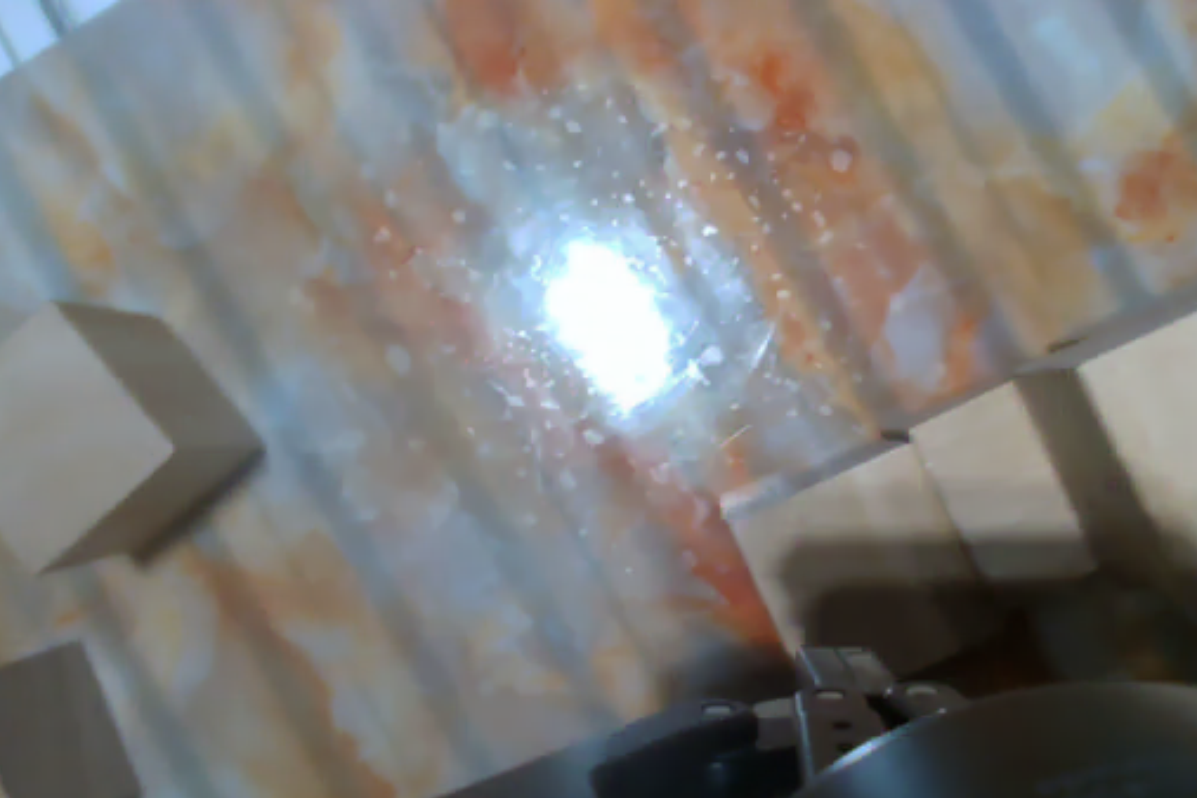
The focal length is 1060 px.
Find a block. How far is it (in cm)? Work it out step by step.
Position in the image: (86, 435)
Endpoints: (9, 339), (164, 529)
Size in the image = sqrt((164 - 9)**2 + (529 - 339)**2) = 245 px
True size ~ 7.8 cm
Distance = focal length * true size / size in the image = 1060 * 7.8 / 245 = 33.7 cm
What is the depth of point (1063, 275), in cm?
36.1
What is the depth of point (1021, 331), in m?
0.362
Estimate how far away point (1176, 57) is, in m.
0.359
